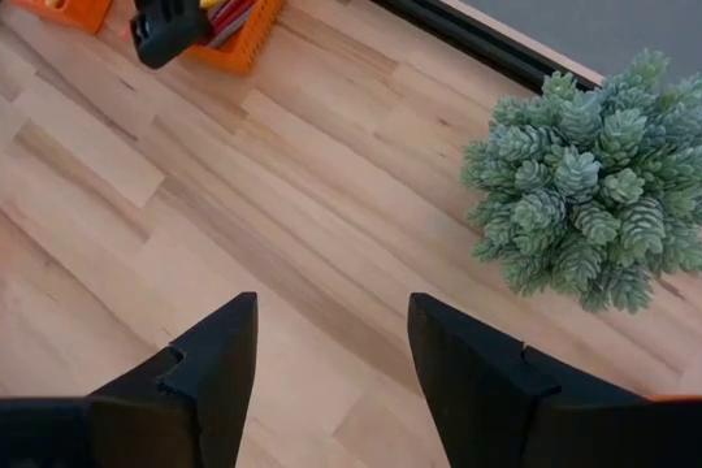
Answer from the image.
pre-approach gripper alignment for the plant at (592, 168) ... 13.6 cm right / 1.4 cm up
